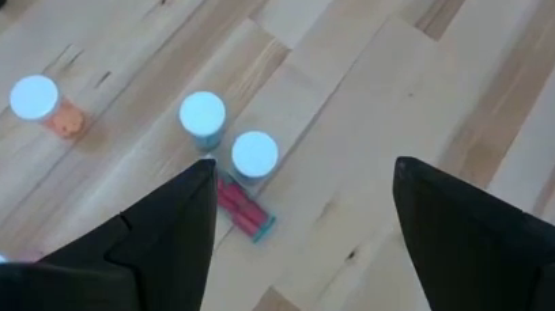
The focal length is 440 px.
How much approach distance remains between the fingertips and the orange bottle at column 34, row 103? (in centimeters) Approximately 13.6 cm.
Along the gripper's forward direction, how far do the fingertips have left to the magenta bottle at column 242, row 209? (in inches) Approximately 6.0 in.
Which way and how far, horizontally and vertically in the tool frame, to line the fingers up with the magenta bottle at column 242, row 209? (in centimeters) Left 2.6 cm; down 11.1 cm.
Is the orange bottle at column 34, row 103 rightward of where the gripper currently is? No.
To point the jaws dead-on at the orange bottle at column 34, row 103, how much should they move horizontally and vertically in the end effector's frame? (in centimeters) Left 14.2 cm; down 3.0 cm.
